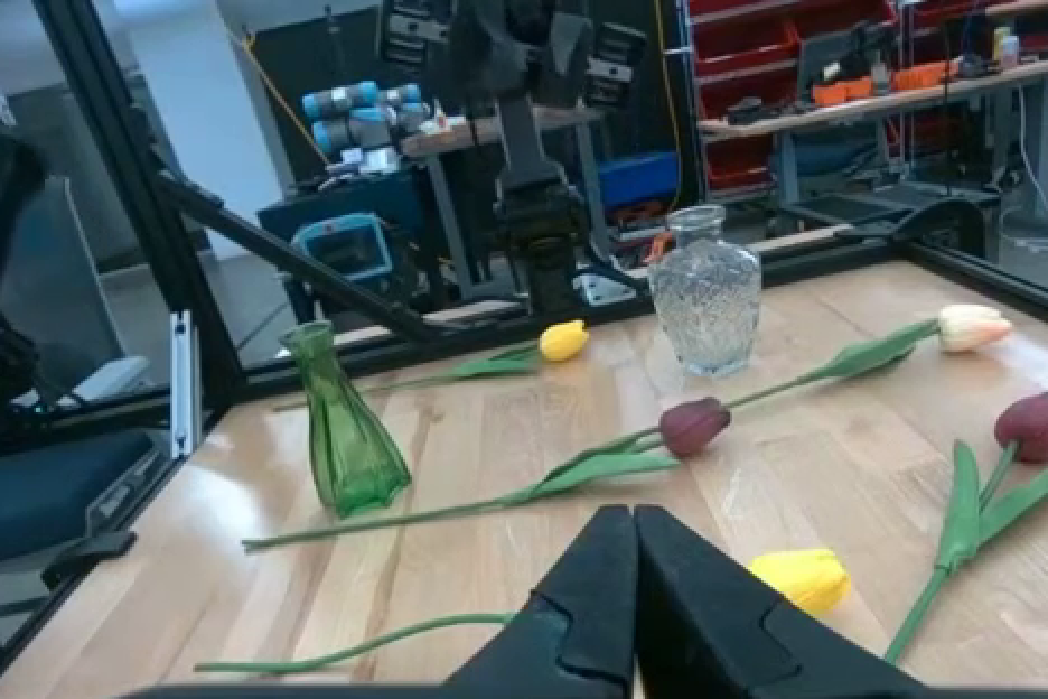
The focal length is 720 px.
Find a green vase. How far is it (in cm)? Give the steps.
Position in the image: (357, 467)
Opposite edges: (287, 332), (374, 507)
Apparent span = sqrt((374 - 287)^2 + (507 - 332)^2) = 195 px
Physical span ≈ 13.2 cm
Depth = focal length * physical span / apparent span = 720 * 13.2 / 195 = 48.7 cm
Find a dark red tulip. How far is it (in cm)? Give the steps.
Position in the image: (690, 424)
Opposite edges: (663, 441), (727, 409)
Apparent span = sqrt((727 - 663)^2 + (441 - 409)^2) = 72 px
Physical span ≈ 4.7 cm
Depth = focal length * physical span / apparent span = 720 * 4.7 / 72 = 47.0 cm
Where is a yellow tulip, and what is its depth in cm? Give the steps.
Position in the image: (805, 572)
Opposite edges: (779, 552), (841, 599)
Apparent span = sqrt((841 - 779)^2 + (599 - 552)^2) = 78 px
Physical span ≈ 3.1 cm
Depth = focal length * physical span / apparent span = 720 * 3.1 / 78 = 28.6 cm
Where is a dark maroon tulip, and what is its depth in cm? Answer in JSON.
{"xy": [1040, 417], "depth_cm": 38.8}
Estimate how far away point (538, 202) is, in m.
0.701
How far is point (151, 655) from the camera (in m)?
0.401
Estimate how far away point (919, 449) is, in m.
0.432
